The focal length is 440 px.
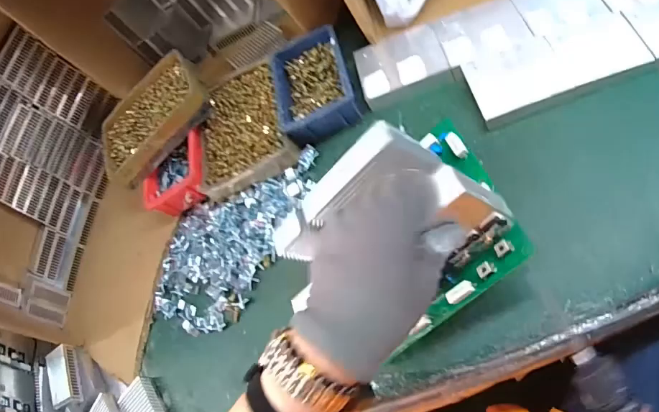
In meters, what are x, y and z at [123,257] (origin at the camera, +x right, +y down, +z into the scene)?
(-0.332, 0.076, 0.643)

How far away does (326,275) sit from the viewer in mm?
278

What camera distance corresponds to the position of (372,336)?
27.3 cm

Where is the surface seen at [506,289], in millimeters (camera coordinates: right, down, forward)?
(166, 80, 391)

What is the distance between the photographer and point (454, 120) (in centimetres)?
48.0

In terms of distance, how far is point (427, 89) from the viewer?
0.510 m

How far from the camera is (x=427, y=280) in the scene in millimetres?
286

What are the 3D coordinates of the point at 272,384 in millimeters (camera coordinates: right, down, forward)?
(-43, 117, 279)

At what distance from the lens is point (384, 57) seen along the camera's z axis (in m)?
0.531

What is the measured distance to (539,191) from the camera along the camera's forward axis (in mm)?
409

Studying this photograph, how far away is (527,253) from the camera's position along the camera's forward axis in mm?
321

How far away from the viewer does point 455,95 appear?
1.607 ft
